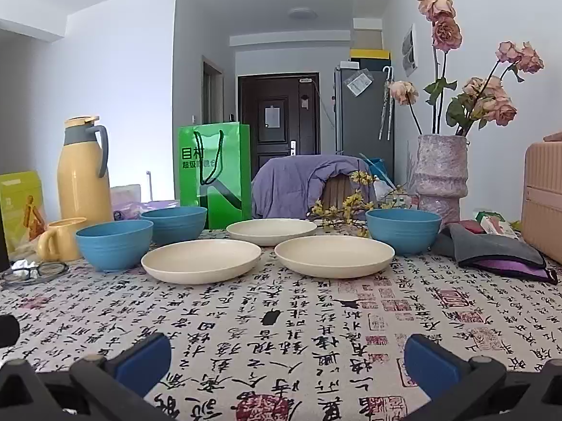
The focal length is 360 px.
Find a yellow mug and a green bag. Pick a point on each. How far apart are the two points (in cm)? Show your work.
Yellow mug: at (56, 244), depth ≈ 62.5 cm
Green bag: at (214, 164), depth ≈ 87.0 cm
Gap across the image ≈ 35.5 cm
Depth gap = 87.0 - 62.5 = 24.5 cm
Distance = √(gap across the image² + depth gap²) = √(35.5² + 24.5²) = 43.1 cm
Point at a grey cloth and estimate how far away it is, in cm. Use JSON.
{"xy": [289, 184], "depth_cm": 153.0}
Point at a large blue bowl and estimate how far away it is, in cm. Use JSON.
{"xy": [409, 231], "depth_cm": 59.7}
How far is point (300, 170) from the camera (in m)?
1.535
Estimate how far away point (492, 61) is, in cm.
104.7
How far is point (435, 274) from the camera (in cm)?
53.7
